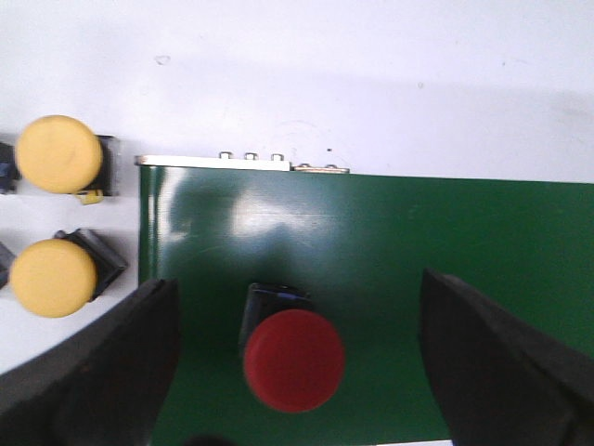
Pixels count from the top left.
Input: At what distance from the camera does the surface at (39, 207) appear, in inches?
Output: About 11.3in.
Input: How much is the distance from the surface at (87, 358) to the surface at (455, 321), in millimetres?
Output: About 72mm.
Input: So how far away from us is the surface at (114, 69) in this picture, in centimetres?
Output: About 29.5cm.
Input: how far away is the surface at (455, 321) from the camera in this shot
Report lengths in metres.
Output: About 0.098m.
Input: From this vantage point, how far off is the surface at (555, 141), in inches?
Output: About 13.9in.
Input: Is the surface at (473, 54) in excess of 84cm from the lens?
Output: No.
